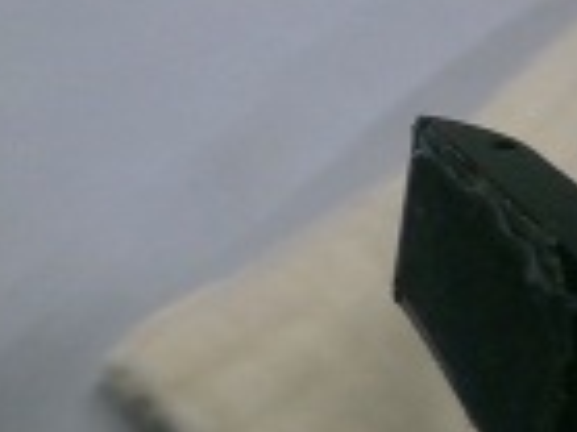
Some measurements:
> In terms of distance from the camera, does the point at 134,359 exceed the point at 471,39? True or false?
false
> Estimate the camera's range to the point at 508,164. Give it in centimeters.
10.1 cm
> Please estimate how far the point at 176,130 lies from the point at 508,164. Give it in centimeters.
7.2 cm
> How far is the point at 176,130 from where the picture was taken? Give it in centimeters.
15.8 cm
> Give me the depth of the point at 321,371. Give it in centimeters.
13.2 cm
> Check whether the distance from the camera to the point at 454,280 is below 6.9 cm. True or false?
false
